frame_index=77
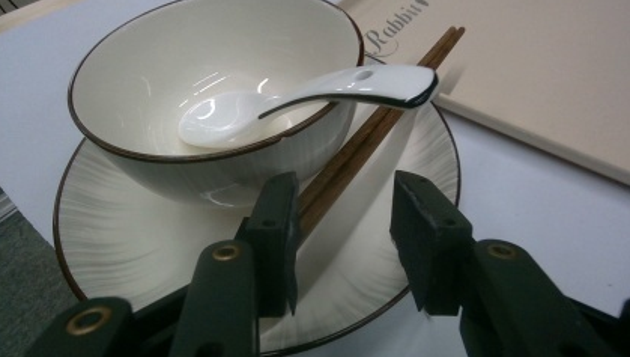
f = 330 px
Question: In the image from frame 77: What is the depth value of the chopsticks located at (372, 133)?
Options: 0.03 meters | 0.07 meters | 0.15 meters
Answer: 0.15 meters

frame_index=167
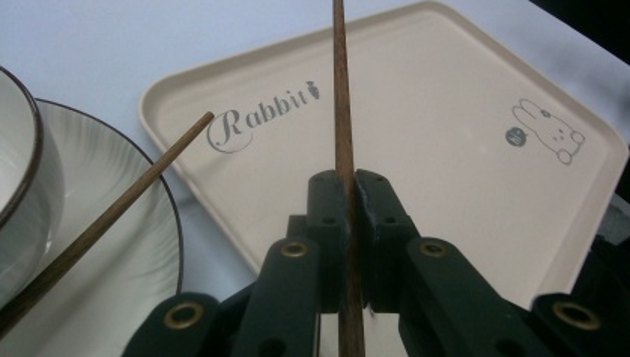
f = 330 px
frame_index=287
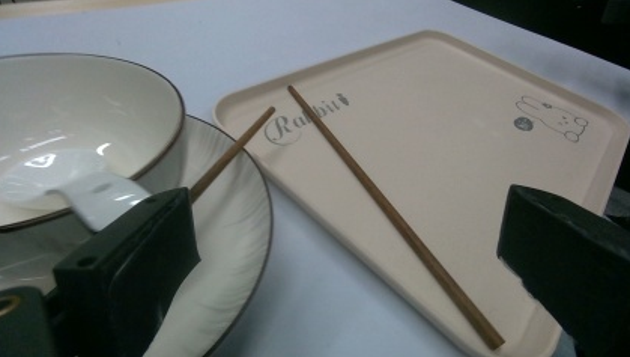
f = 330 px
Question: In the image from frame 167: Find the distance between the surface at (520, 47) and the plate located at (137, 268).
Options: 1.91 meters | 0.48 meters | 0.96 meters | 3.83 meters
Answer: 0.48 meters

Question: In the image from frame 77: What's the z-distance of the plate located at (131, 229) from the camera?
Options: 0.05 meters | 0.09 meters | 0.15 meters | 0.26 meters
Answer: 0.15 meters

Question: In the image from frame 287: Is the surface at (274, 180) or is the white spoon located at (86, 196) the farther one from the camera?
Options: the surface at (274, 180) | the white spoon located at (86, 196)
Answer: the surface at (274, 180)

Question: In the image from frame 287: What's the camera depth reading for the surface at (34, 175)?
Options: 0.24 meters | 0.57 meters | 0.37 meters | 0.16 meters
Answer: 0.16 meters

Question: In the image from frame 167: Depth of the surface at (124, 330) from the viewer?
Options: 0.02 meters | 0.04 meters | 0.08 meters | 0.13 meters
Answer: 0.13 meters

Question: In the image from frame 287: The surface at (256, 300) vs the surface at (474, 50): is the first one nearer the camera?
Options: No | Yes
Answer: Yes

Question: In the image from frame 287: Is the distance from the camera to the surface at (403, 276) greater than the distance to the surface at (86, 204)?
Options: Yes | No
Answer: Yes

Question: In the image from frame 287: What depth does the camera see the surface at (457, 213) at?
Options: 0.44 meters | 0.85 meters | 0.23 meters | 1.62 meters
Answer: 0.23 meters

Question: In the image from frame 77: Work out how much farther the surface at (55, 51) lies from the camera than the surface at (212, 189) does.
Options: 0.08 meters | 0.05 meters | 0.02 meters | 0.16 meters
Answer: 0.16 meters

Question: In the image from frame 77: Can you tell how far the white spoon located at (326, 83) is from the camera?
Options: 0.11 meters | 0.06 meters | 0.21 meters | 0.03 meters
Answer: 0.11 meters

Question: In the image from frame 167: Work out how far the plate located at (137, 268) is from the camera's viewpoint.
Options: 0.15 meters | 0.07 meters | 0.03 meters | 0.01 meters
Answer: 0.15 meters

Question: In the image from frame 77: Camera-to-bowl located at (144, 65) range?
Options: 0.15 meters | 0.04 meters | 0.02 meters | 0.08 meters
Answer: 0.15 meters

